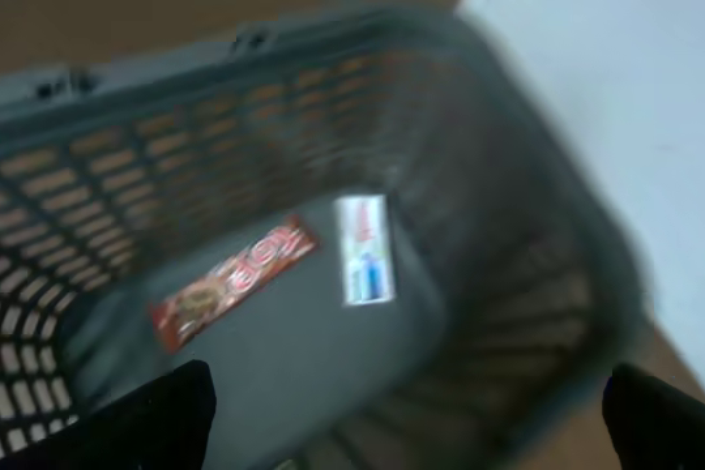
| the brown chocolate bar real-world length | 17.6 cm. |
| the brown chocolate bar depth | 41.5 cm. |
| the brown chocolate bar grip opening | 4.3 cm. |
